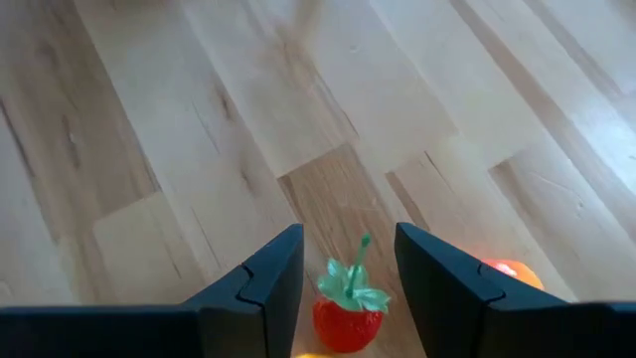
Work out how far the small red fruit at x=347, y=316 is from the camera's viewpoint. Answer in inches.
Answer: Roughly 4.4in.
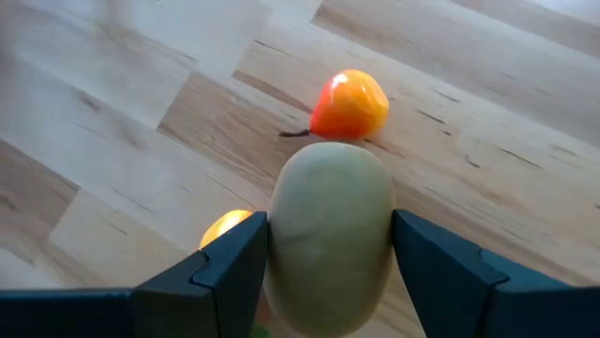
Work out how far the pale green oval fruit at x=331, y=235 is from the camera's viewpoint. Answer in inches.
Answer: Roughly 3.8in.
